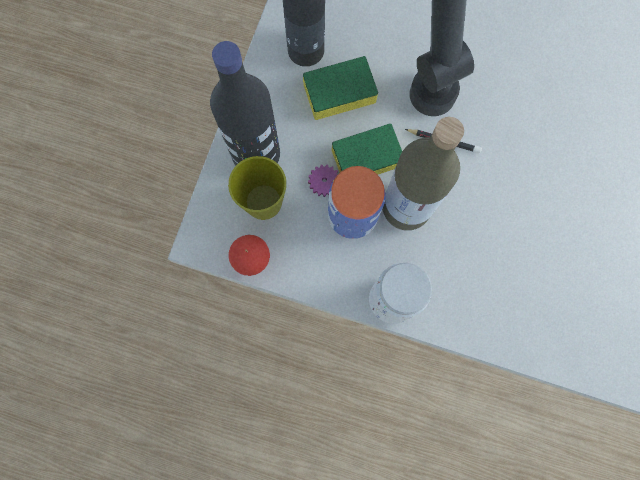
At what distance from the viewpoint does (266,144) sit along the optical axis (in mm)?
807

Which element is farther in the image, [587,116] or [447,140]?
[587,116]

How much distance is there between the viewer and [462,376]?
1750 mm

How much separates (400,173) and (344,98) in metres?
0.236

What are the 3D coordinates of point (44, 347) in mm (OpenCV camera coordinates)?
(-829, 323, 1766)

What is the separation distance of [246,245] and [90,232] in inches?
46.47

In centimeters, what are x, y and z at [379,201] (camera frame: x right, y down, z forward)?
(7.8, -5.0, 76.9)

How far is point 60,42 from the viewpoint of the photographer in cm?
197.3

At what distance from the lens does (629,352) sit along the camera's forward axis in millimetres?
856

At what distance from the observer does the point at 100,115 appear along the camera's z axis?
6.298 ft

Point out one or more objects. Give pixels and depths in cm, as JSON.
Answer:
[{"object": "cup", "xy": [258, 186], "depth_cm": 90.2}, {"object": "bottle", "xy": [424, 176], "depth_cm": 68.5}]

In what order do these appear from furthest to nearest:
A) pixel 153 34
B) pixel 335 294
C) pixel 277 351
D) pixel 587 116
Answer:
pixel 153 34 > pixel 277 351 > pixel 587 116 > pixel 335 294

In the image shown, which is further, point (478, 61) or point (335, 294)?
point (478, 61)

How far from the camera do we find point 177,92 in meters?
1.937

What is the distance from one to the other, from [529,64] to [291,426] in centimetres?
120.9

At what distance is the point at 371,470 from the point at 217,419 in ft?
1.547

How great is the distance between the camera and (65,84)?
194.2cm

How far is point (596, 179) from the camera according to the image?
910 millimetres
